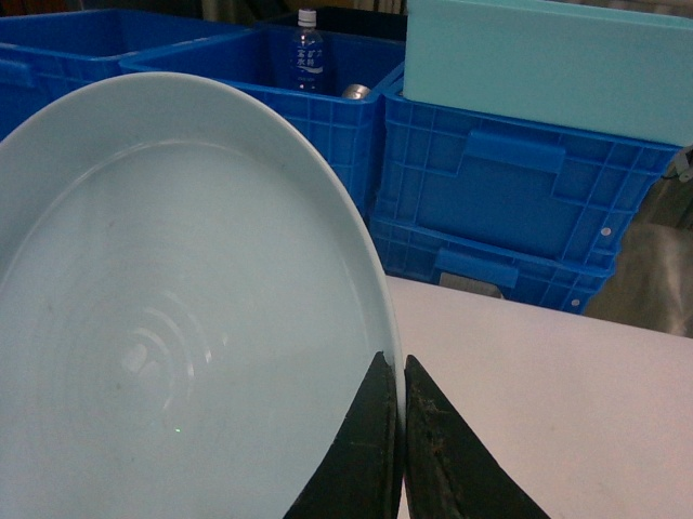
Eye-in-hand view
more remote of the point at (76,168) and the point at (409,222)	the point at (409,222)
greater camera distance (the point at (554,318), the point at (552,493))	the point at (554,318)
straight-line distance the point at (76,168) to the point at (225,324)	7.4cm
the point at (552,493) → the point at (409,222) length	34.1cm
